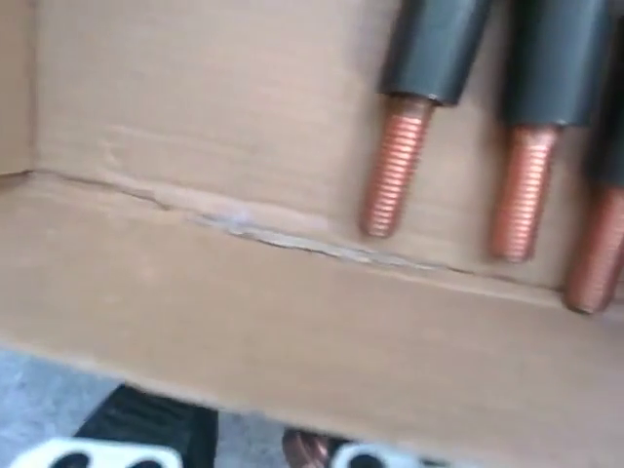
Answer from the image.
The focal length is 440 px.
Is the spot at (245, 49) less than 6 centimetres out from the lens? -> No.
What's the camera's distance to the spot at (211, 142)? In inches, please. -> 4.1 inches.
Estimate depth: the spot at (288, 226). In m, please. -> 0.106 metres.
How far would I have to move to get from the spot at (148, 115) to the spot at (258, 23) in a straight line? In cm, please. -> 3.3 centimetres.
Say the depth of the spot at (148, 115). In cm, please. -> 10.4 centimetres.
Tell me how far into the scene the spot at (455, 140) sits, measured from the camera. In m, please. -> 0.098 metres.
